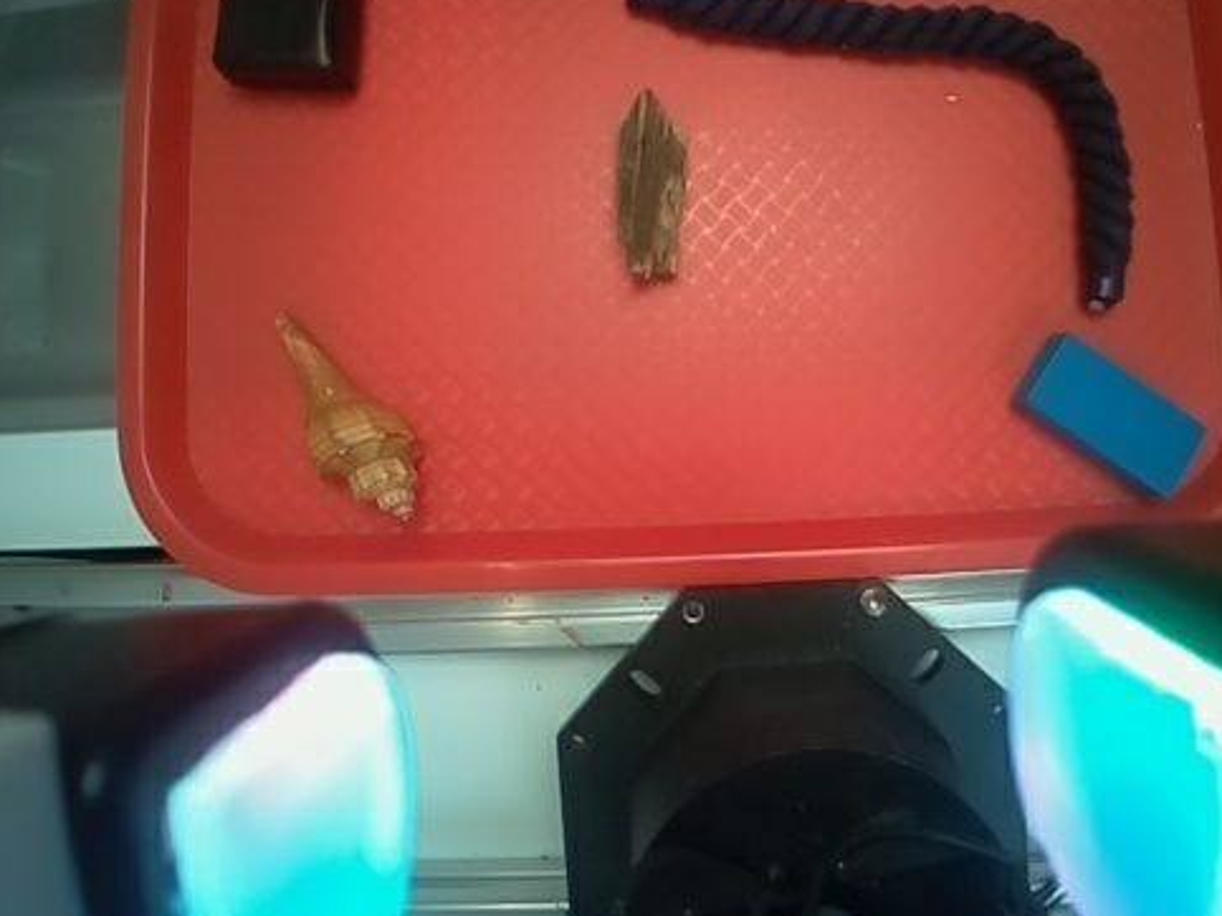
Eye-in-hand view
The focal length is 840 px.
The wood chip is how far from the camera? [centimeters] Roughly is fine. Its depth is about 28 cm.
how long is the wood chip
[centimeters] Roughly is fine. around 6 cm
